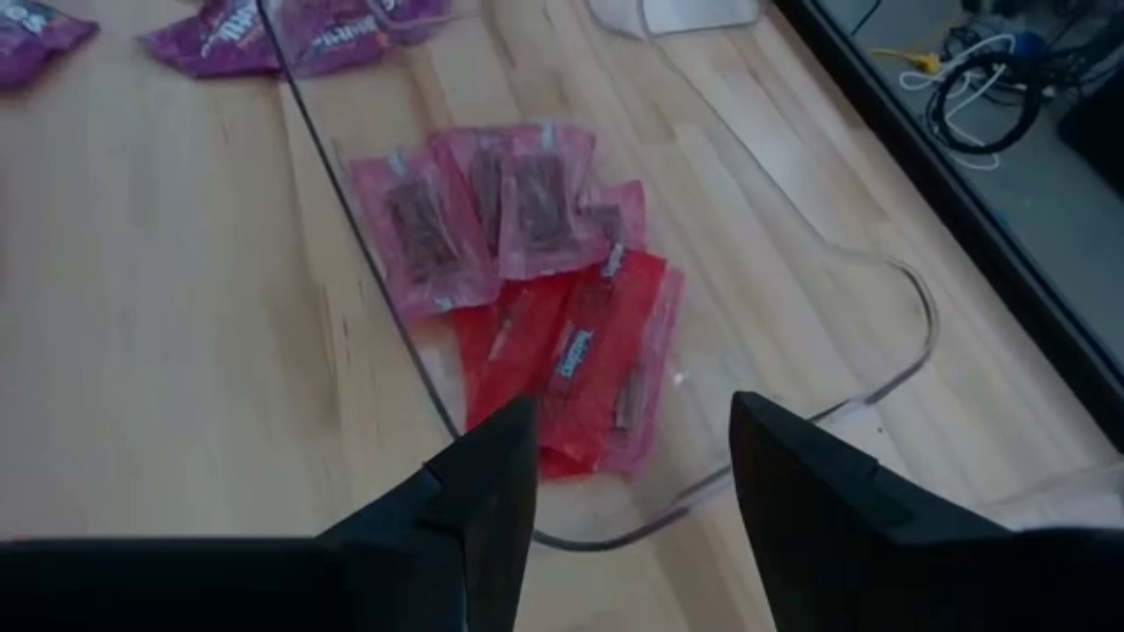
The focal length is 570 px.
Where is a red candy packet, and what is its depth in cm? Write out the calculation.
Pixel: (443, 280)
Endpoints: (376, 247), (471, 215)
Size in pixels = √((471 - 376)² + (247 - 215)²) = 100 px
Physical size ≈ 5.1 cm
Depth = focal length × physical size / size in pixels = 570 × 5.1 / 100 = 29.1 cm
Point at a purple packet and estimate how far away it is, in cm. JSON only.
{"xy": [216, 44], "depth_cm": 33.1}
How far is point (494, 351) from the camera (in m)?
0.256
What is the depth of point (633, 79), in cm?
39.1
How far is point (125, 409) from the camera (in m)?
0.234
